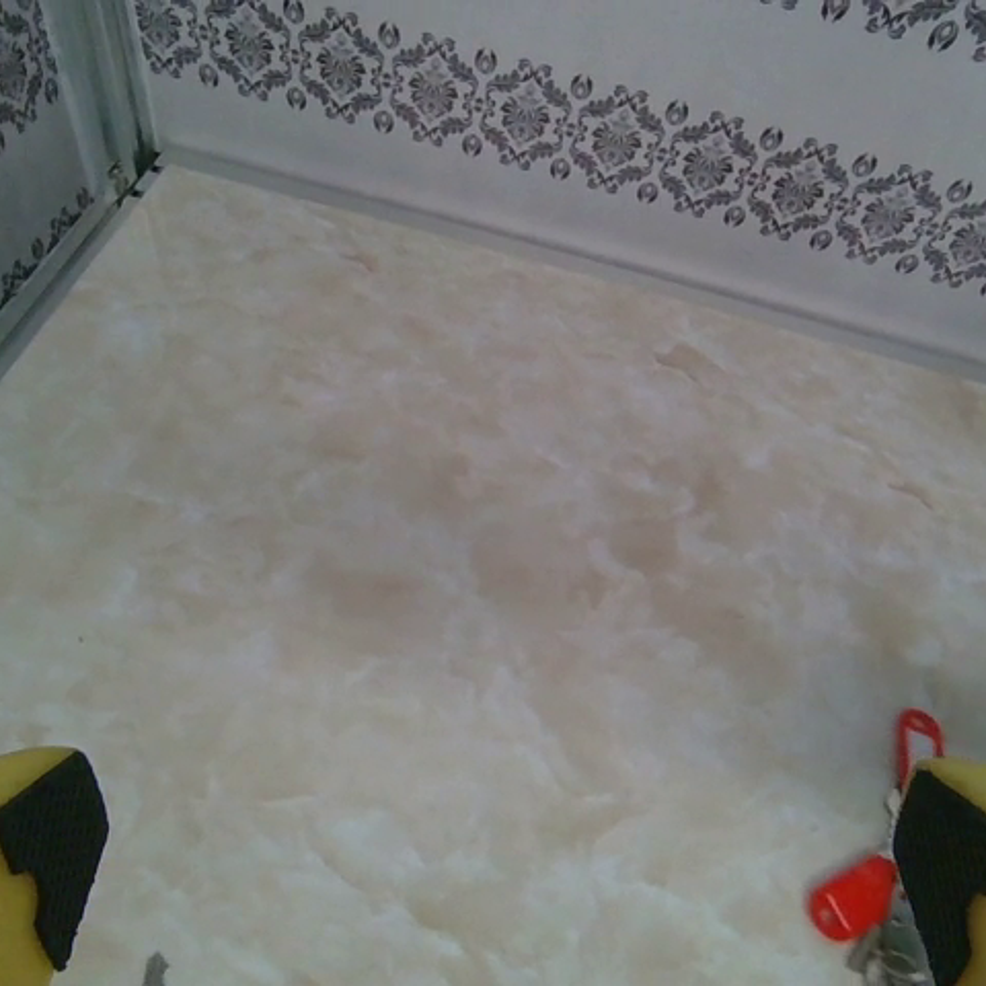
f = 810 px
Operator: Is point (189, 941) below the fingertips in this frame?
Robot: yes
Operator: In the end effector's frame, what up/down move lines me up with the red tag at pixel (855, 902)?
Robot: down by 227 millimeters
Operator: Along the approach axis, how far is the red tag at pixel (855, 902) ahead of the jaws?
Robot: approx. 159 millimeters
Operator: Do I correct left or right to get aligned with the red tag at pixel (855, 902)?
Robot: right
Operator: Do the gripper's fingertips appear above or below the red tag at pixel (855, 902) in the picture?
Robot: above
